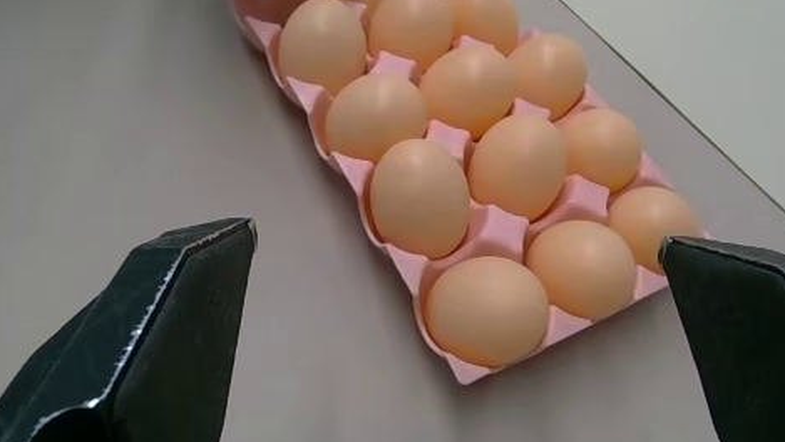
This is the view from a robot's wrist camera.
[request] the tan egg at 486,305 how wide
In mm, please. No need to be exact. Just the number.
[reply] 43
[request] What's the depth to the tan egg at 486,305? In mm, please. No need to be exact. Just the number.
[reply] 226
